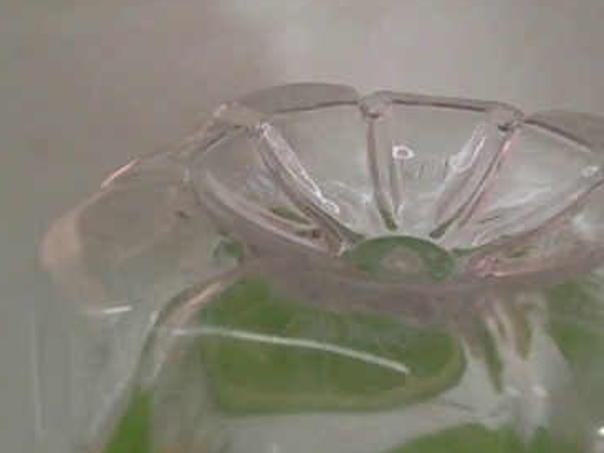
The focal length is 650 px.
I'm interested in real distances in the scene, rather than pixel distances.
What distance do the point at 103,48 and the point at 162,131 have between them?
7.6 cm

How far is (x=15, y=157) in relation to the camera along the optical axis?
516 millimetres

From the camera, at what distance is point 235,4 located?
1.553 feet

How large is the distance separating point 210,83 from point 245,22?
51 mm

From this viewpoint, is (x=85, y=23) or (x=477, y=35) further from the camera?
(x=85, y=23)

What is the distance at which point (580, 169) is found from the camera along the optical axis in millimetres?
306

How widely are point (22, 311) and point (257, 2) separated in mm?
297

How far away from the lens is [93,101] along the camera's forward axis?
50.0 centimetres

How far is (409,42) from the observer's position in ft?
1.487

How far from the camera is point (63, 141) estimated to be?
1.665 ft

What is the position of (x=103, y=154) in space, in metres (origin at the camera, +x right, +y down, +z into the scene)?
(-0.147, -0.054, 0.502)

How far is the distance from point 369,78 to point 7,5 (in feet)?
0.916

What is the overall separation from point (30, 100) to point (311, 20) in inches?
8.73

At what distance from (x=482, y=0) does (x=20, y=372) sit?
44.7 cm

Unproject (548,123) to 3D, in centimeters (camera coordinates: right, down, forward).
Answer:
(17.1, -7.2, 43.7)

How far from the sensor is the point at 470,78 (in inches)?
17.62

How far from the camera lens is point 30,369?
1.733 feet

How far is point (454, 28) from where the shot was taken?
0.447 meters

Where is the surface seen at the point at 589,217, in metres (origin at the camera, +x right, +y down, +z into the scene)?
(0.138, -0.004, 0.300)
